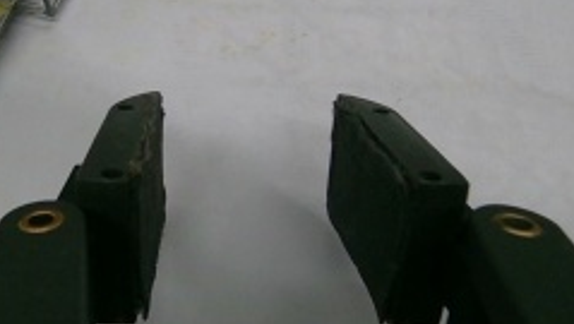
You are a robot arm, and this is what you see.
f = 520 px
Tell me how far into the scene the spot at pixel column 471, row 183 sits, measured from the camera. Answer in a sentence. Relative to the camera, the spot at pixel column 471, row 183 sits at a depth of 5.1 inches.
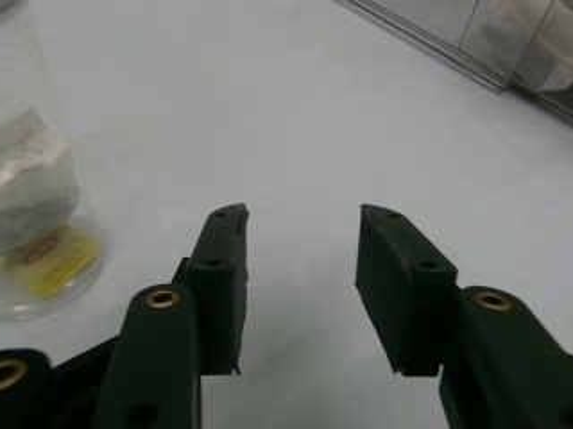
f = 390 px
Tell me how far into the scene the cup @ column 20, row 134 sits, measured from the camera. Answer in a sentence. Relative to the camera, the cup @ column 20, row 134 sits at a depth of 4.0 inches.
